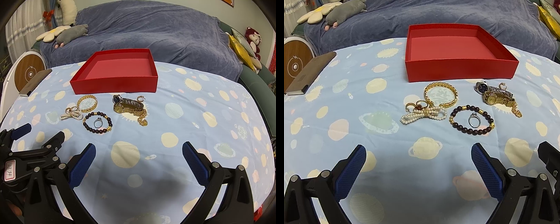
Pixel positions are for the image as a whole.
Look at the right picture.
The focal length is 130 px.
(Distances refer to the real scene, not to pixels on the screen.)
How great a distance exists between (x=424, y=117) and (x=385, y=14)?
890 mm

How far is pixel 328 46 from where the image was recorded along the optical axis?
0.760m

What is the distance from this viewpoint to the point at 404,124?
196 mm

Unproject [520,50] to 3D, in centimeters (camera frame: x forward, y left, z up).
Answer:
(35.0, -37.8, 23.1)

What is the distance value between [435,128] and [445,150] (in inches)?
1.43

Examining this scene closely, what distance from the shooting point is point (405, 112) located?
0.688 ft

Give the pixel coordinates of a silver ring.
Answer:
(474, 119)

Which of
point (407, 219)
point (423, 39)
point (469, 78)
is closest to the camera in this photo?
point (407, 219)

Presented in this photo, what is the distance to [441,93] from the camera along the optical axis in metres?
0.230

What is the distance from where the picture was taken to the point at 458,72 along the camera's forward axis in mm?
233

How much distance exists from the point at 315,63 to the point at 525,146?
0.644 metres

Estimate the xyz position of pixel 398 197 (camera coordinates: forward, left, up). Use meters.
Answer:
(0.133, 0.028, -0.106)

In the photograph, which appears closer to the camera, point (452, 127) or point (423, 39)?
point (452, 127)

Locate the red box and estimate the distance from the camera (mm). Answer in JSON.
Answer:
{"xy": [460, 69], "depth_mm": 228}

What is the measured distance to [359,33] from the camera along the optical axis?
71.8cm

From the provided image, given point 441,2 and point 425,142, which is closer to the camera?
point 425,142

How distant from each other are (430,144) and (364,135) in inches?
4.01

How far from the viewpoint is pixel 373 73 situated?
27.8 cm

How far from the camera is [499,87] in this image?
23.5 centimetres
